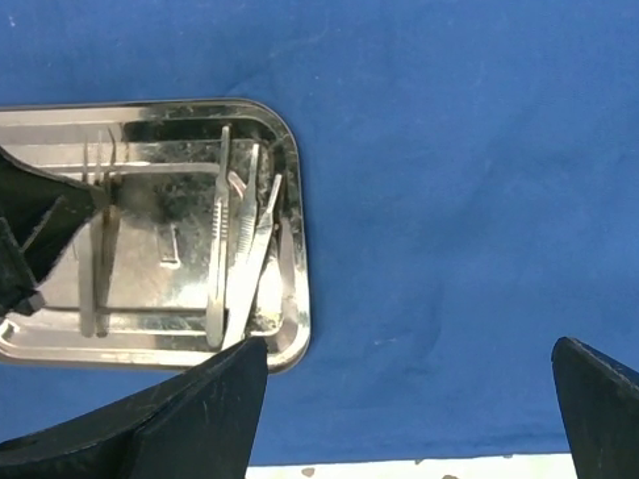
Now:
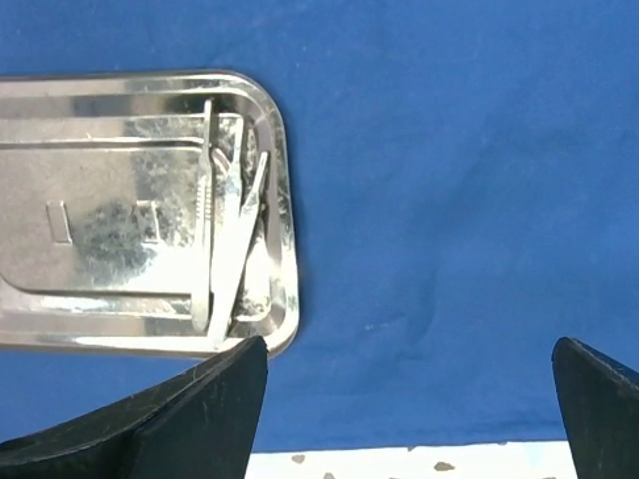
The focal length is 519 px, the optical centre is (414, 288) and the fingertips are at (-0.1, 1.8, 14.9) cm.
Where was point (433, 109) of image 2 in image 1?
[439, 134]
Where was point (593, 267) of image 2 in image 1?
[594, 282]
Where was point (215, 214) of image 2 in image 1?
[231, 234]
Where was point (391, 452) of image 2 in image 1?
[399, 465]
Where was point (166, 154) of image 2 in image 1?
[185, 177]
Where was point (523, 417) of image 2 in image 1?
[529, 430]
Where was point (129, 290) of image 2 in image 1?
[147, 306]
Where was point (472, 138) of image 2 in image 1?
[477, 161]
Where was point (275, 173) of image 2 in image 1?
[288, 194]
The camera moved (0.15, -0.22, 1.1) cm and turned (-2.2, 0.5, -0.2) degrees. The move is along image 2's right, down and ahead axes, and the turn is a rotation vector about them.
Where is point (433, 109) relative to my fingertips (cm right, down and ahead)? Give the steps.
In image 1: (439, 134)
Lens distortion: small
Without the rotation = (439, 134) rotated by (2.2, -0.5, 0.2) degrees = (435, 112)
Shift in y = 112 − 109 = 3 px, too small to triangulate
Depth by eye ≈ 26.8 cm
Right of the camera = (x − centre x) × depth ÷ focal length = (433 − 414) × 26.8 ÷ 519 = 1.0 cm
Down from the camera = (y − centre y) × depth ÷ focal length = (109 − 288) × 26.8 ÷ 519 = -9.2 cm
Offset = (right, down, depth) − fingertips = (1.0, -9.2, 26.8) − (-0.1, 1.8, 14.9) = (1.1, -11.0, 11.9) cm
Would closing now pinch that exact spot? no
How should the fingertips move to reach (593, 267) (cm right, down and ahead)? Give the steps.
In image 1: (594, 282)
Lens distortion: small
Without the rotation = (594, 282) rotated by (2.2, -0.5, 0.2) degrees = (589, 263)
Shift in x = 589 − 593 = -4 px, too small to triangulate
Depth by eye ≈ 28.1 cm
Right of the camera = (x − centre x) × depth ÷ focal length = (593 − 414) × 28.1 ÷ 519 = 9.7 cm
Down from the camera = (y − centre y) × depth ÷ focal length = (267 − 288) × 28.1 ÷ 519 = -1.1 cm
Offset = (right, down, depth) − fingertips = (9.7, -1.1, 28.1) − (-0.1, 1.8, 14.9) = (9.8, -2.9, 13.2) cm
Would closing now pinch that exact spot? no
